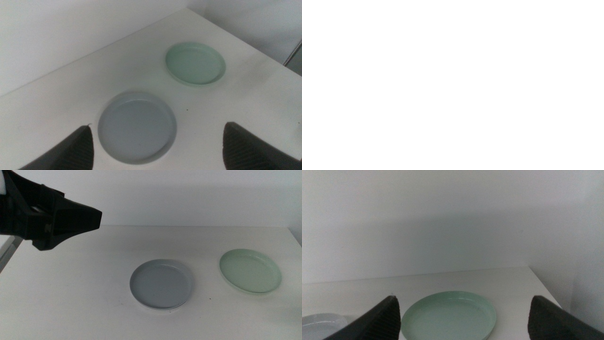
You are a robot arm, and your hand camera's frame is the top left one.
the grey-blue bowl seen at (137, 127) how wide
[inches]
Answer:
Approximately 7.5 in.
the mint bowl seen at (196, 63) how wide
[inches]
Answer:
Approximately 7.6 in.
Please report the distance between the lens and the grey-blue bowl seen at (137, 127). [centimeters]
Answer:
Looks like 53.6 cm.
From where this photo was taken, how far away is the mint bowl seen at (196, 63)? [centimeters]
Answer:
Somewhere near 69.5 cm.
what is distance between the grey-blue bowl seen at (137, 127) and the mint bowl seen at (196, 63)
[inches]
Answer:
That's roughly 11.7 in.
